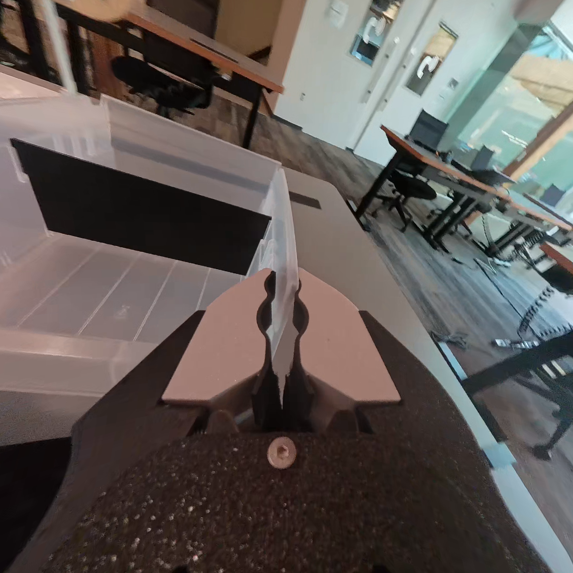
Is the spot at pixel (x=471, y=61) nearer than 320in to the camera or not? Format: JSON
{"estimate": true}
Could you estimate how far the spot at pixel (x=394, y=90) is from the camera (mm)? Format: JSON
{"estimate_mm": 4017}
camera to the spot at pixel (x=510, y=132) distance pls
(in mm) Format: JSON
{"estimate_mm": 3972}
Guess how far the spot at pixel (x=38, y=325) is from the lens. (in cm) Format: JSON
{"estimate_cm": 17.1}
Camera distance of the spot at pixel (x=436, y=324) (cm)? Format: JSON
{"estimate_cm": 170.3}
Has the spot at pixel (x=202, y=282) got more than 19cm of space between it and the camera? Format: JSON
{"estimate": true}
